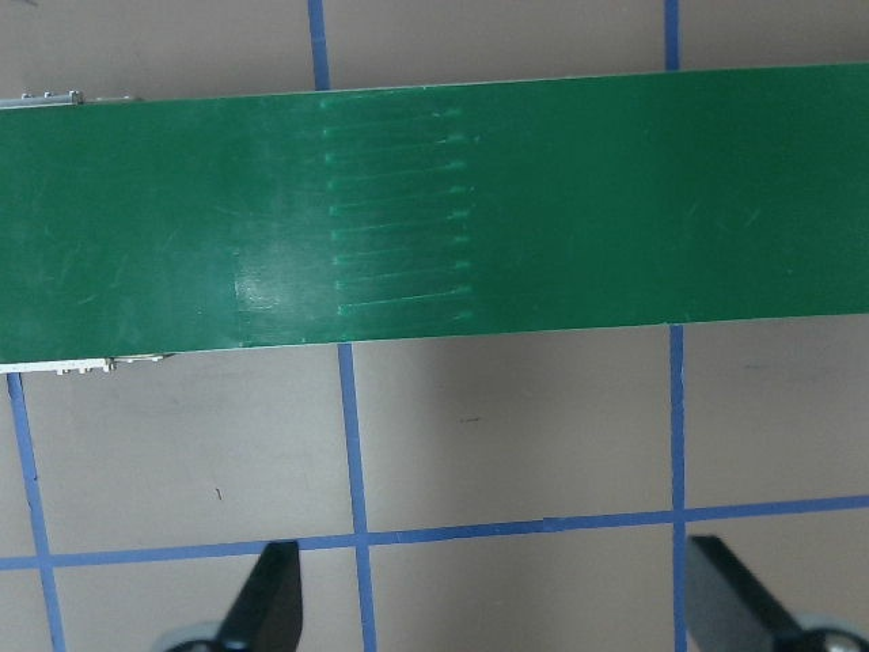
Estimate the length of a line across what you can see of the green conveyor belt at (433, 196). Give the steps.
True size ~ 14.6 cm
Edge pixels: (427, 88), (441, 334)
Size in the image = sqrt((441 - 427)**2 + (334 - 88)**2) = 246 px
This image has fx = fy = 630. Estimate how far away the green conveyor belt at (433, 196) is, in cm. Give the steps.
Depth = focal length * true size / size in the image = 630 * 14.6 / 246 = 37.4 cm
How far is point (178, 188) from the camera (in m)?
0.372
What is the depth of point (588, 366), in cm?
46.0
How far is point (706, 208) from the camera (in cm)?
37.9
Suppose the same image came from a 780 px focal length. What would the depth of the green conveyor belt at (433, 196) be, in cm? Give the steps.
Depth = focal length * true size / size in the image = 780 * 14.6 / 246 = 46.3 cm
